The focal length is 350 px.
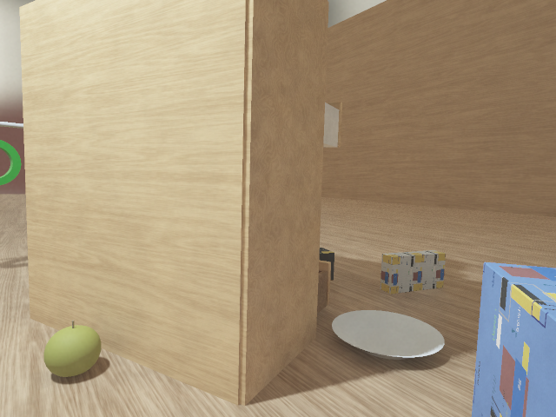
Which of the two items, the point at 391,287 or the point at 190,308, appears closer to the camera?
the point at 190,308

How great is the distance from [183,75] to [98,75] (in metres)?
0.163

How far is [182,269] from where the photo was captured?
1.421 ft

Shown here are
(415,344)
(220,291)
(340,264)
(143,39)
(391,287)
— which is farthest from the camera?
(340,264)

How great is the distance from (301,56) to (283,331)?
1.224 ft

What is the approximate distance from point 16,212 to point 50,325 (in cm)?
210.4

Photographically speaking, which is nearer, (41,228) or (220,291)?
(220,291)

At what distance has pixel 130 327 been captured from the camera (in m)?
0.489

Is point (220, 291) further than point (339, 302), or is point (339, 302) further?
point (339, 302)

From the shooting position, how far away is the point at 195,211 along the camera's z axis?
1.367 feet

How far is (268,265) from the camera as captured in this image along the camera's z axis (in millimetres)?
429

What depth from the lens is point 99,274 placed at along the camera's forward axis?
0.517 m

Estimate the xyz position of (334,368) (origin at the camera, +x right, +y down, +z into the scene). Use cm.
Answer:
(8.0, 22.4, 48.7)

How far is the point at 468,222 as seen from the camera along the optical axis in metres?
2.365

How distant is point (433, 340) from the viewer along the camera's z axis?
1.794 ft

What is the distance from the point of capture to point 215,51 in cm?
38.8

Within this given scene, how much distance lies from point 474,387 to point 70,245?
0.560 meters

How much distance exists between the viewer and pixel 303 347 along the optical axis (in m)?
0.539

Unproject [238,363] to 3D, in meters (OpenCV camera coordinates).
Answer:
(-0.045, 0.177, 0.398)

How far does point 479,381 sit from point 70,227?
0.564 metres

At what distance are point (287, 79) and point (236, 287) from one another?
264 mm

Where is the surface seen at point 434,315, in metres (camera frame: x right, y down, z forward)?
(0.311, 0.213, 0.691)

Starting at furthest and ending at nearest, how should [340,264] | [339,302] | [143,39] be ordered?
[340,264] → [339,302] → [143,39]
